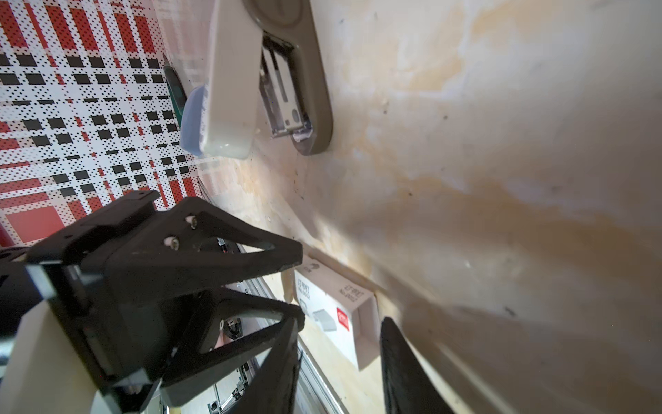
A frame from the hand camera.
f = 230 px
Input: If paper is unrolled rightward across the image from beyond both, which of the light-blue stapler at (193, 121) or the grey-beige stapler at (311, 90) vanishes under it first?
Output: The light-blue stapler
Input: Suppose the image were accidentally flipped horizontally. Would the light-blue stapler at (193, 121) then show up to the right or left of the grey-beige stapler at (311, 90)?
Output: Right
